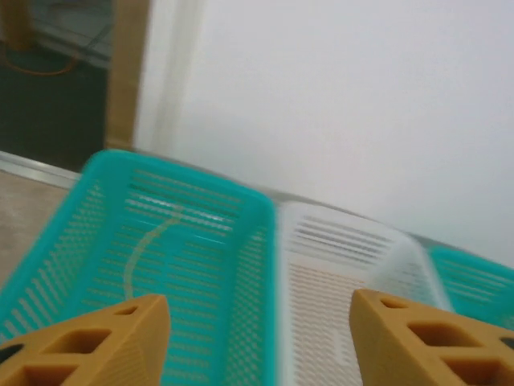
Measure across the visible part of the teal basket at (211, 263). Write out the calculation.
Actual size ≈ 25.9 cm
Edges: (37, 239), (273, 301)
Apparent size = √((273 − 37)² + (301 − 239)²) = 244 px
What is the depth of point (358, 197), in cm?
59.1
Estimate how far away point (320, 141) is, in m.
0.52
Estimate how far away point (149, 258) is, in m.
0.45
